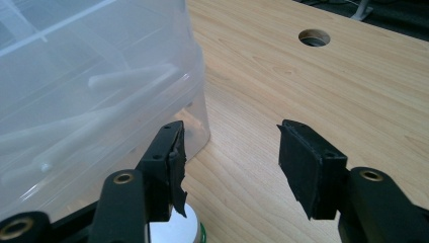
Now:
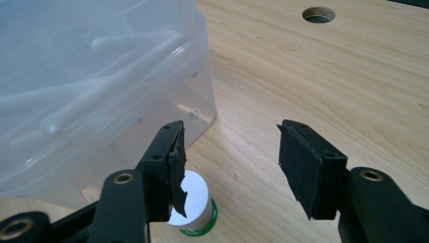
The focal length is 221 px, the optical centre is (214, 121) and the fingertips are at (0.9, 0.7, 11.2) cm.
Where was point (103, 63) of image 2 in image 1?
[99, 98]
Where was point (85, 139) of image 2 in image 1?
[78, 173]
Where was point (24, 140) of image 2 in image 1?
[16, 177]
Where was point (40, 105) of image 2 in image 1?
[34, 143]
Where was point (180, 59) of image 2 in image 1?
[177, 91]
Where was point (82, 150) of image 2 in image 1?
[75, 184]
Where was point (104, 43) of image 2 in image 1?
[101, 80]
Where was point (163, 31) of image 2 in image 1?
[160, 65]
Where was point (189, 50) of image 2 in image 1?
[186, 82]
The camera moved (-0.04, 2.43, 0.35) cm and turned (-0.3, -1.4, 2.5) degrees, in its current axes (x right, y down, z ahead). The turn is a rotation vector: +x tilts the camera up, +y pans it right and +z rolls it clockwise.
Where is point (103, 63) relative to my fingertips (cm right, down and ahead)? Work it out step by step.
Same point in image 1: (99, 98)
Lens distortion: small
Without the rotation = (99, 98) rotated by (0.3, 1.4, -2.5) degrees = (105, 102)
Shift in y = 102 - 63 = 39 px
Pixels from centre = 102 - 121 = -19 px
Depth = (focal length * move down - pixels from centre * move ahead) / shift = (221 * 2.43 - (-19) * 0.35) / 39 = (537.03 - (-6.65)) / 39 = 543.68 / 39 = 13.9 cm
Right of the camera = (x - centre x) * depth / focal length = (103 - 214) * 13.9 / 221 = -7.0 cm
Down from the camera = (y - centre y) * depth / focal length = (63 - 121) * 13.9 / 221 = -3.6 cm
Offset = (right, down, depth) - fingertips = (-7.0, -3.6, 13.9) - (0.9, 0.7, 11.2) = (-7.9, -4.3, 2.7) cm
If I closed now, would that point be between the fingertips? no
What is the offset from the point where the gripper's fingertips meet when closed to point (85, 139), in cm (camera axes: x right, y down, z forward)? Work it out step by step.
Same point in image 1: (78, 173)
Lens distortion: small
Without the rotation = (78, 173) rotated by (0.3, 1.4, -2.5) degrees = (88, 177)
Shift in y = 177 - 139 = 38 px
Pixels from centre = 177 - 121 = 56 px
Depth = (focal length * move down - pixels from centre * move ahead) / shift = (221 * 2.43 - 56 * 0.35) / 38 = (537.03 - 19.6) / 38 = 517.43 / 38 = 13.6 cm
Right of the camera = (x - centre x) * depth / focal length = (85 - 214) * 13.6 / 221 = -7.9 cm
Down from the camera = (y - centre y) * depth / focal length = (139 - 121) * 13.6 / 221 = 1.1 cm
Offset = (right, down, depth) - fingertips = (-7.9, 1.1, 13.6) - (0.9, 0.7, 11.2) = (-8.8, 0.4, 2.4) cm
If I closed now, would that point be between the fingertips? no
